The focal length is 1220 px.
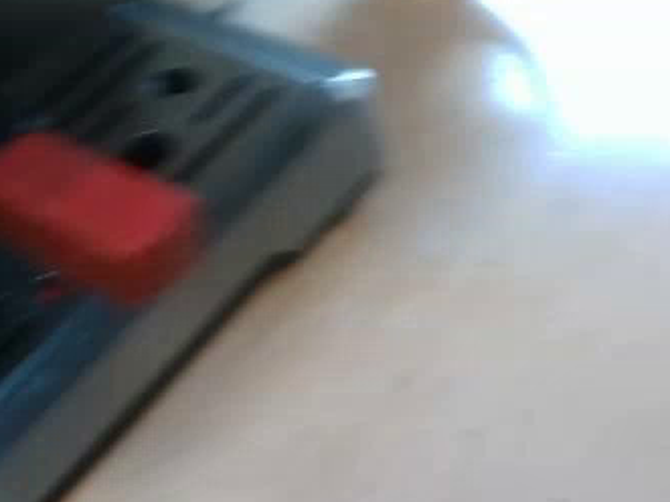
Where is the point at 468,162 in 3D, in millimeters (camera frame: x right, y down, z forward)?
(58, -38, 533)

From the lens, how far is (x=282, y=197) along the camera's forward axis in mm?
467

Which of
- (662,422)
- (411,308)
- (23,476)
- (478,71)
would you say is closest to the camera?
(23,476)

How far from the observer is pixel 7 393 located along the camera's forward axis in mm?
394

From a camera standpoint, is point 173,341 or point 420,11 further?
point 420,11

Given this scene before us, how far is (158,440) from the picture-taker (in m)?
0.44

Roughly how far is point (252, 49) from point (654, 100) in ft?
0.60

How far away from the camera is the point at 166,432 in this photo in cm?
44.5

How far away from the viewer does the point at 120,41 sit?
1.701ft

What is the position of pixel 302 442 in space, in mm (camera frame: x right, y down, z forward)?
(-11, 68, 437)

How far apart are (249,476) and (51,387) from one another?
77mm

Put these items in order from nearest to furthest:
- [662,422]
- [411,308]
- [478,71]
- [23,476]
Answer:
1. [23,476]
2. [662,422]
3. [411,308]
4. [478,71]

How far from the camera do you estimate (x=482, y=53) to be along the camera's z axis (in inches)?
23.04

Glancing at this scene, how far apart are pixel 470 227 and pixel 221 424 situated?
0.444 feet

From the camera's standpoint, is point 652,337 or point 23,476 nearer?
point 23,476

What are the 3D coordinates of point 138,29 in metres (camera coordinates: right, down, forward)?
(-0.084, -0.095, 0.524)

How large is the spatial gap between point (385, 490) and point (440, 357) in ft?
0.20

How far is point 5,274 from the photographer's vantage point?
1.400 feet

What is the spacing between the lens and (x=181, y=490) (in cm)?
42.7

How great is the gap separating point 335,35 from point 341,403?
0.23m

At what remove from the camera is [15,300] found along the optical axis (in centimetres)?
41.9

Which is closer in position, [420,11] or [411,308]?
[411,308]

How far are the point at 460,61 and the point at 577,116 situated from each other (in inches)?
2.61
